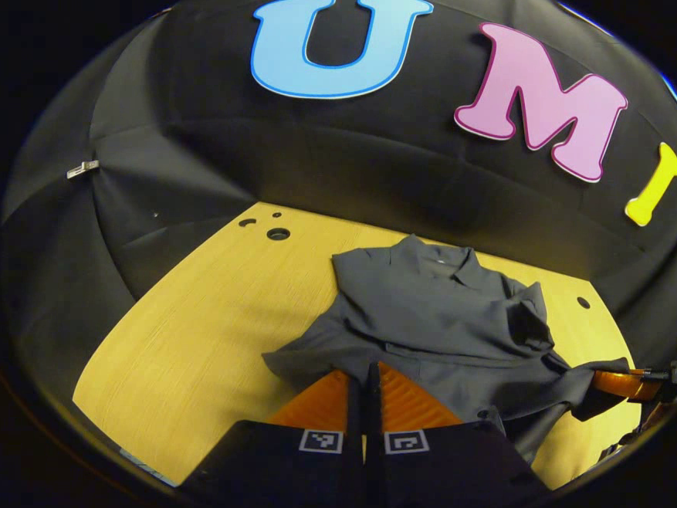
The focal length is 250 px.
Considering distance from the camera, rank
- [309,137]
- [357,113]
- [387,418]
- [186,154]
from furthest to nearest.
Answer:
[186,154] > [309,137] > [357,113] > [387,418]

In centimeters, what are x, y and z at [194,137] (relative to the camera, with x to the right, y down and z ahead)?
(-37.8, -33.3, 48.7)

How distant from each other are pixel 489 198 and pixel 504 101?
230mm

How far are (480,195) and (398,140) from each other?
0.204 meters

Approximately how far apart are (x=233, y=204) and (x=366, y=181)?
16.02 inches

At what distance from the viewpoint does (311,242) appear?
538mm

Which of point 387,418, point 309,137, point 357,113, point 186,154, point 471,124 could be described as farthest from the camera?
point 186,154

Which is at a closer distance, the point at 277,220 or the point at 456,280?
the point at 456,280

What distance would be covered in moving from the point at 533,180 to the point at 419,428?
498 millimetres

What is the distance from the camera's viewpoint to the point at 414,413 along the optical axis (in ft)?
0.267

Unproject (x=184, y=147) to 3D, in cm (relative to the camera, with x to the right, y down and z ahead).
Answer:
(-42.2, -32.2, 50.9)

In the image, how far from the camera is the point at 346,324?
345 millimetres

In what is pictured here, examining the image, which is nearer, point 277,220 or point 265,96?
point 265,96

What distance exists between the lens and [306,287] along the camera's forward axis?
0.416 m

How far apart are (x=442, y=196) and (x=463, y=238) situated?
147 millimetres

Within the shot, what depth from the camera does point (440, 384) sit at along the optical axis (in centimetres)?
25.4

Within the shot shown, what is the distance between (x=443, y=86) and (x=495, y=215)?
31.8 centimetres

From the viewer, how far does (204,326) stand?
31.8 centimetres

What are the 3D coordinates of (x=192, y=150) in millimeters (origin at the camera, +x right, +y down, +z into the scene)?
(-395, -307, 520)

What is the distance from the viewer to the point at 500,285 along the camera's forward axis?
17.17 inches

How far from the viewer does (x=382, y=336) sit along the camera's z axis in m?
0.313

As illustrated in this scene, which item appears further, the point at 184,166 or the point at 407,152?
the point at 184,166

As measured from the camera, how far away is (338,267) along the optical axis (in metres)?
0.446
